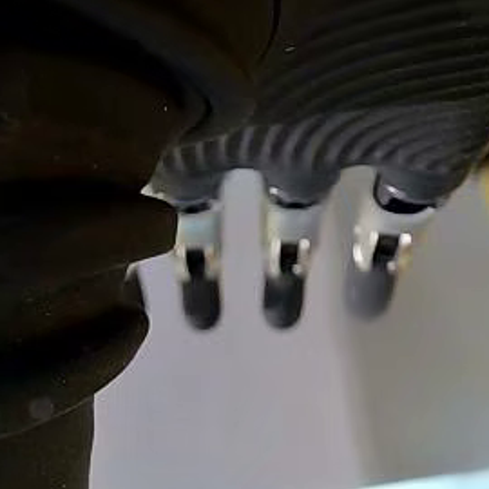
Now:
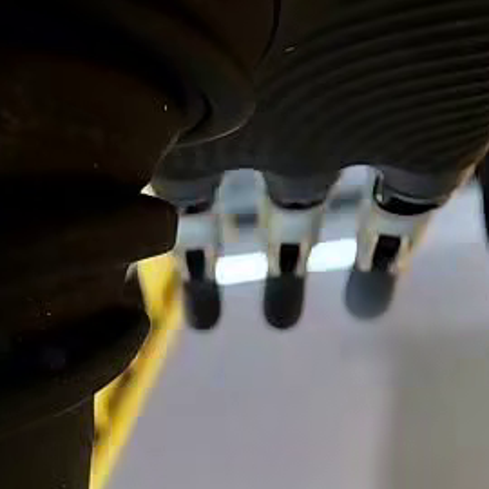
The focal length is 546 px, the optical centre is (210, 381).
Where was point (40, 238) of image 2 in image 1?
on the gripper
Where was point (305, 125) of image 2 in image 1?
on the gripper
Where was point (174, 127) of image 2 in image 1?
on the gripper
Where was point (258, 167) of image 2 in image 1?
on the gripper
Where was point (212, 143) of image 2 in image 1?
on the gripper
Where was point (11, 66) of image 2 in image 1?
on the gripper
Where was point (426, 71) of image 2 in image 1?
on the gripper
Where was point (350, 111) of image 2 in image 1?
on the gripper
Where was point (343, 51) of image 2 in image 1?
on the gripper
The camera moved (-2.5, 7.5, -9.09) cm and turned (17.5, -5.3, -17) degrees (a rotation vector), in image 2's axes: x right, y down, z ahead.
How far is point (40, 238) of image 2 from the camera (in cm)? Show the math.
Match in image 1: it moves with the camera, so can't triangulate
Depth ≈ 5.3 cm
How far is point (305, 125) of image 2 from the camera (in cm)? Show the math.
Match in image 1: it moves with the camera, so can't triangulate
Depth ≈ 9.0 cm
